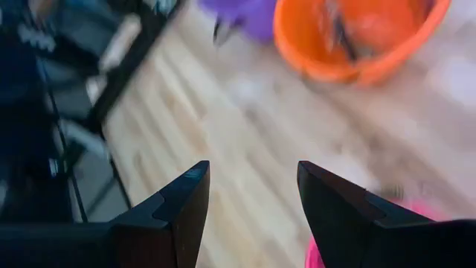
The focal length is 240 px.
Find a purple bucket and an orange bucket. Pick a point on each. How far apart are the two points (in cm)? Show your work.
Purple bucket: pixel (247, 15), depth ~ 33.8 cm
Orange bucket: pixel (390, 25), depth ~ 32.4 cm
Gap in the image plane ~ 19.5 cm
Depth gap = 33.8 - 32.4 = 1.4 cm
Total distance = sqrt(gap in the image plane**2 + depth gap**2) = sqrt(19.5**2 + 1.4**2) = 19.6 cm
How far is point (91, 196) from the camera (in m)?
2.313
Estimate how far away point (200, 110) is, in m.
0.517
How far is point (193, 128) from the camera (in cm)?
52.0
